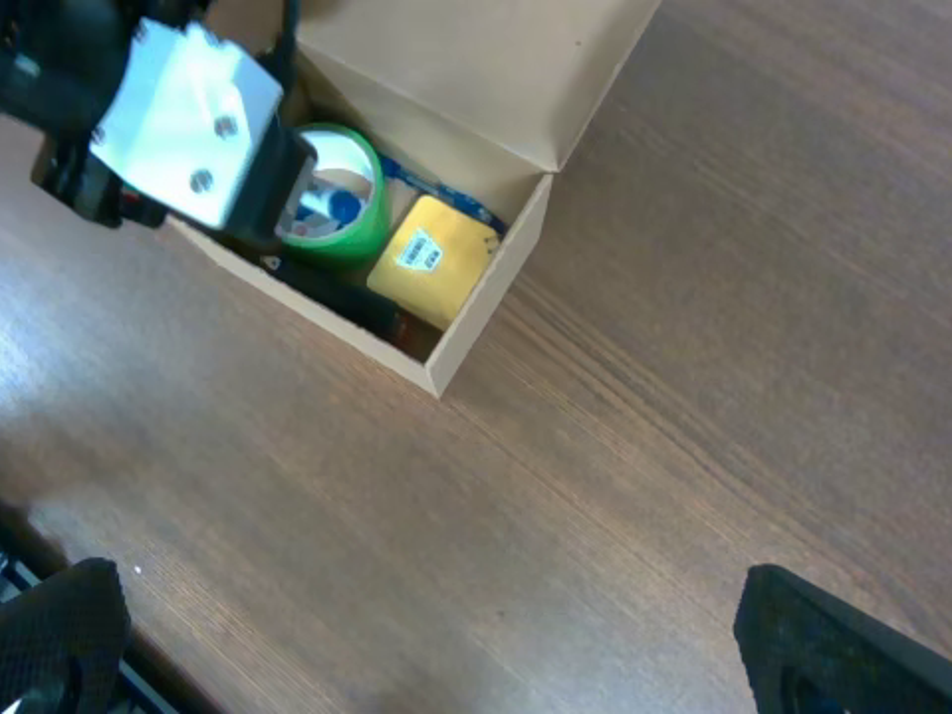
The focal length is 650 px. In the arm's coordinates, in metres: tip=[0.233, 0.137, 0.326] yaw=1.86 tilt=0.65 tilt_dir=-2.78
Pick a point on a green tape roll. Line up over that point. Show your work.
Green tape roll: pixel (346, 248)
Where the gripper would land: (463, 519)
Offset right in the image ≈ -0.077 m
Offset up in the image ≈ 0.174 m
Image right, in the arm's axes = (cos(yaw), sin(yaw)) = (cos(1.86), sin(1.86)) = (-0.285, 0.958)
Image up, in the arm's axes = (-sin(yaw), cos(yaw)) = (-0.958, -0.285)
Move = offset right × image right + offset up × image up = -0.077 × (-0.285, 0.958) + 0.174 × (-0.958, -0.285) = (-0.145, -0.123) m
New position = tip + move = (0.233, 0.137) + (-0.145, -0.123) = (0.088, 0.014) m
Length of the move = √((-0.145)² + (-0.123)²) = 0.190 m
Lined up before the move (within 0.02 m)? 0.190 ≥ 0.02, so no
